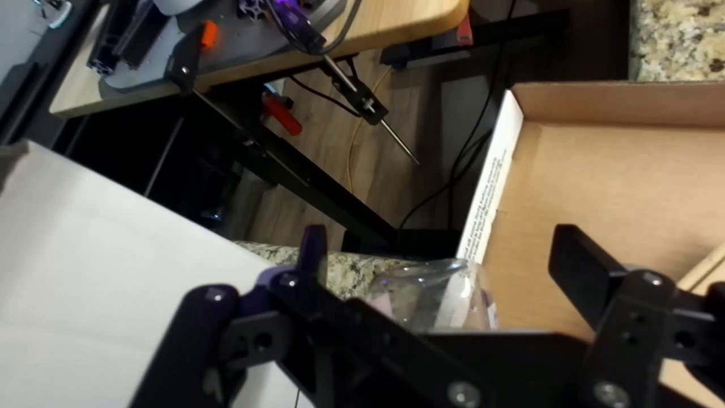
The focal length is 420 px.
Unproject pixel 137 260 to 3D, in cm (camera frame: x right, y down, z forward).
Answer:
(-7.6, 1.9, 13.9)

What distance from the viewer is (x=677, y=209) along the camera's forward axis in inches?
10.10

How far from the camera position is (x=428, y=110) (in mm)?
1481

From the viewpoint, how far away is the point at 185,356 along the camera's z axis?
0.088 m

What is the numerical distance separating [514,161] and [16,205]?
29.9 cm

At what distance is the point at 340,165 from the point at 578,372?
1.528m

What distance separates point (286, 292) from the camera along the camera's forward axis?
0.111 m

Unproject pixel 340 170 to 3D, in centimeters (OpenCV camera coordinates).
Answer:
(-9.6, -13.0, 158.1)

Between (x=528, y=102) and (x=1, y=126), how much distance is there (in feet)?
4.897

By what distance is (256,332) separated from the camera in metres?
0.113

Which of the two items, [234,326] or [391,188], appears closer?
[234,326]

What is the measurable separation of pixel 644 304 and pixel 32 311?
158mm

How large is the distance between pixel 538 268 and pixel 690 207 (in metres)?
0.096

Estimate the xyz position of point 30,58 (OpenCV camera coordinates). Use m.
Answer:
(-1.103, -0.484, 1.370)

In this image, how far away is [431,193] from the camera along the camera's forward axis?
1.333 meters

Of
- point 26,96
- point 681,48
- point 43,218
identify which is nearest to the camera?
point 43,218

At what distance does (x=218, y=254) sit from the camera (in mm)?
168

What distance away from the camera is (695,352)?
0.375 ft

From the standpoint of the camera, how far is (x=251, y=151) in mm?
539

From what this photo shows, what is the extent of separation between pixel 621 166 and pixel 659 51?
0.328ft

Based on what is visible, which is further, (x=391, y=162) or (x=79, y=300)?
(x=391, y=162)

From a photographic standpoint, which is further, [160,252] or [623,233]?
[623,233]

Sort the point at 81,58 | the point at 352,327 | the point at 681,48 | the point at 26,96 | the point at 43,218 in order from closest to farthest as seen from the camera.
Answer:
1. the point at 352,327
2. the point at 43,218
3. the point at 681,48
4. the point at 81,58
5. the point at 26,96
